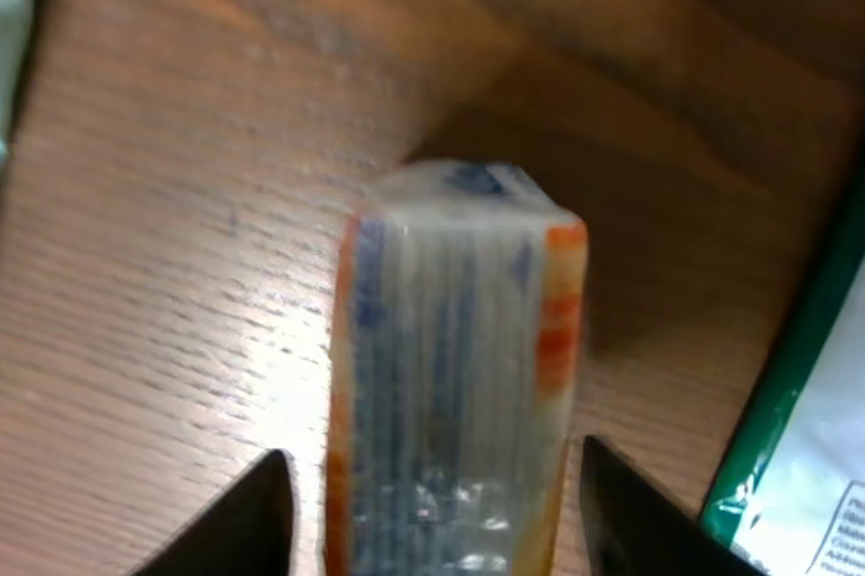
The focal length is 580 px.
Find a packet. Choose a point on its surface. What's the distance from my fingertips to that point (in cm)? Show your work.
Where the fingertips would meet: pixel (420, 494), depth ≈ 9.5 cm
Packet: pixel (459, 277), depth ≈ 6.1 cm
Ahead = object depth - fingertip depth = 6.1 - 9.5 = -3.4 cm
Right of the fingertips ≈ 0.4 cm
Down from the fingertips ≈ -3.5 cm
Total distance = sqrt(ahead^2 + right^2 + down^2) = sqrt((-3.4)^2 + 0.4^2 + (-3.5)^2) = 4.9 cm
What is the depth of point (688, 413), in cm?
11.5
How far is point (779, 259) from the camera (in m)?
0.11
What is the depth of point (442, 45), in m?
0.10
